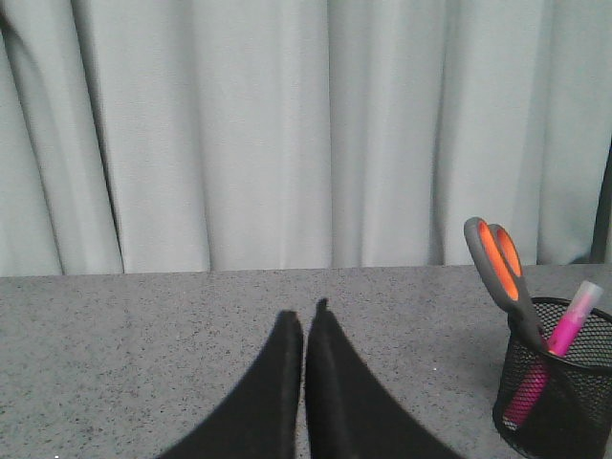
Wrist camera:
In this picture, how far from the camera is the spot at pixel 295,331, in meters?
0.098m

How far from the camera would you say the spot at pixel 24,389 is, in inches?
16.2in

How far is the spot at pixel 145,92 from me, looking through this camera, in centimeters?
51.8cm

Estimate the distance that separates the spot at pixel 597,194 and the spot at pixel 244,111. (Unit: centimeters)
49.3cm

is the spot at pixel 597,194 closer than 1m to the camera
yep

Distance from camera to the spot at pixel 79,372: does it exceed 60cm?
nope

